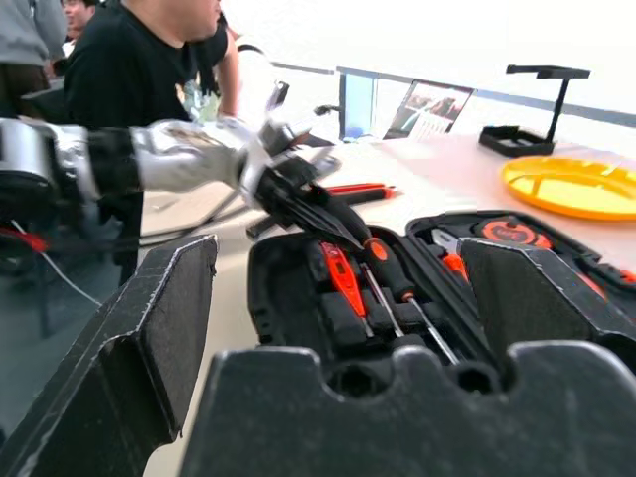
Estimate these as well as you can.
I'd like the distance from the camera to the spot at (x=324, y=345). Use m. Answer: Somewhere near 0.275 m.
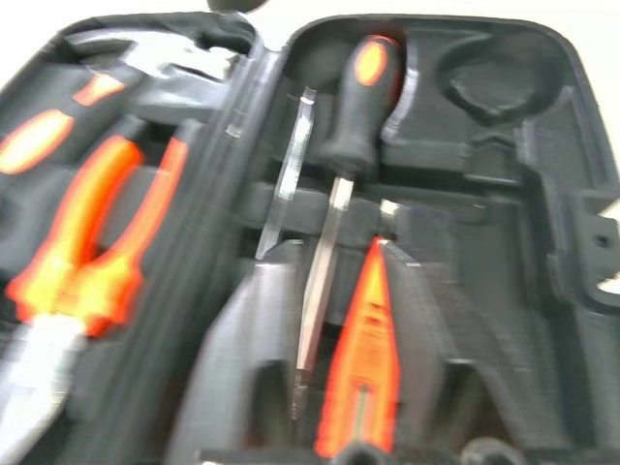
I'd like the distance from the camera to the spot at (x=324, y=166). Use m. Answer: Somewhere near 0.165 m.
